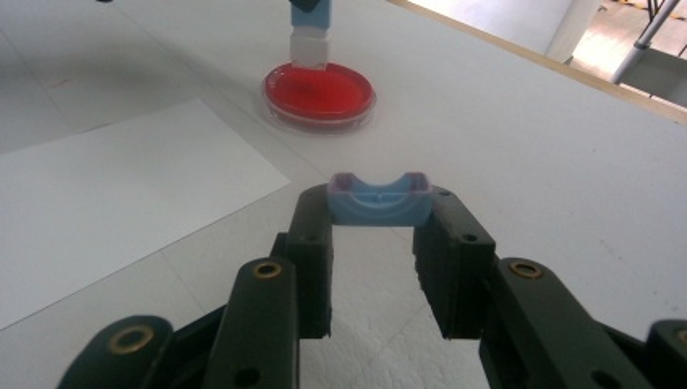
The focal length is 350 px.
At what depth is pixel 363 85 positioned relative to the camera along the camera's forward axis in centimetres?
25.2

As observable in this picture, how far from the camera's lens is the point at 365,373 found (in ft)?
0.420

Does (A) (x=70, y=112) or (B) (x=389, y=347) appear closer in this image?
(B) (x=389, y=347)

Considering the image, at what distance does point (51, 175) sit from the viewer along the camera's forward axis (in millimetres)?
176

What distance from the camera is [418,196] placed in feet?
0.255

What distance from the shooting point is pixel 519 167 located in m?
0.231

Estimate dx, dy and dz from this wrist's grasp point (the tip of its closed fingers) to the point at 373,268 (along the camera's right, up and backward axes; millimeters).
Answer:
(5, -27, -49)

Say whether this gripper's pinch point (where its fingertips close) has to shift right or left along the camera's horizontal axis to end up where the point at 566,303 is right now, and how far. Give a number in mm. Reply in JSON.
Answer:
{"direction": "right", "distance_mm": 26}

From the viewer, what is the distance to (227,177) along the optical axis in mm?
191

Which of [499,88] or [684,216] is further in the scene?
[499,88]

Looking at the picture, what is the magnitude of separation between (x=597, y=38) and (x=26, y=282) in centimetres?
315.7

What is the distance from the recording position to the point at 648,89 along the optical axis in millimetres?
1320

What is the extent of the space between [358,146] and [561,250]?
12.7 centimetres

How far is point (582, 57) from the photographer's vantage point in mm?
2100

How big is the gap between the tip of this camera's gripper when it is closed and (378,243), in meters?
0.062

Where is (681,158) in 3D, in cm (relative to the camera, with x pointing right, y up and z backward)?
(25.4, 2.7, -26.2)

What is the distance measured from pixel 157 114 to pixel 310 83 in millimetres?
102

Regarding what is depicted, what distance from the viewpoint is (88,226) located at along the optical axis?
0.158 meters

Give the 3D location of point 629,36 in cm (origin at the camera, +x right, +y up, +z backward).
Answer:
(207.8, 114.3, -253.8)

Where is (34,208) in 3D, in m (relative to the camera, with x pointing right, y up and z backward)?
(-0.142, -0.007, -0.162)

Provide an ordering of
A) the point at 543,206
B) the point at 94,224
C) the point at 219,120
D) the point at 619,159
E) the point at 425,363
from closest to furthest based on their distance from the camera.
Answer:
the point at 425,363
the point at 94,224
the point at 543,206
the point at 219,120
the point at 619,159

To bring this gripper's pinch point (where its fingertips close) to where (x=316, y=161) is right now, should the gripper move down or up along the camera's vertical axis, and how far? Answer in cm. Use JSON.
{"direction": "up", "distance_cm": 2.6}

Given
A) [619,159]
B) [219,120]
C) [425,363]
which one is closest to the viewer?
[425,363]

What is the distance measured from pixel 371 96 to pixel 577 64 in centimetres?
232.3

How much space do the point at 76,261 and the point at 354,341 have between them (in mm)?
119

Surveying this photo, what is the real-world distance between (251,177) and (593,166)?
22.9 cm

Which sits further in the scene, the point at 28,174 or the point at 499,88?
the point at 499,88
